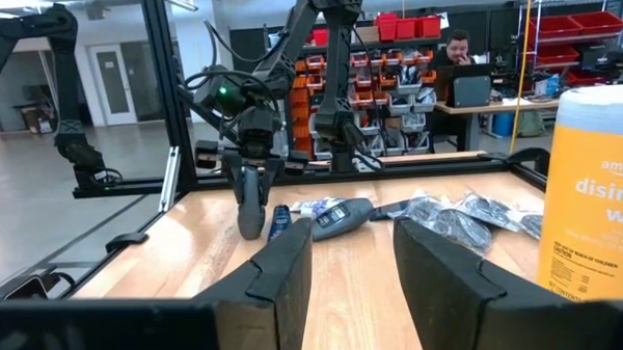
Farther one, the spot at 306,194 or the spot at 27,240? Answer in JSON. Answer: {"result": "spot at 27,240"}
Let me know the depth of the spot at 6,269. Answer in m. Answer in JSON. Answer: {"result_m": 2.211}
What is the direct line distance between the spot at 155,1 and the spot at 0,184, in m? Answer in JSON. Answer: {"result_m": 4.829}
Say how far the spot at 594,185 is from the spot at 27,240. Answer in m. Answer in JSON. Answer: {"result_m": 3.373}
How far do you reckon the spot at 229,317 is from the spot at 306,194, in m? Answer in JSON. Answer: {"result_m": 0.664}
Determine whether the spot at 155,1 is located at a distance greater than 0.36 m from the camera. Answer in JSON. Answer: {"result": true}
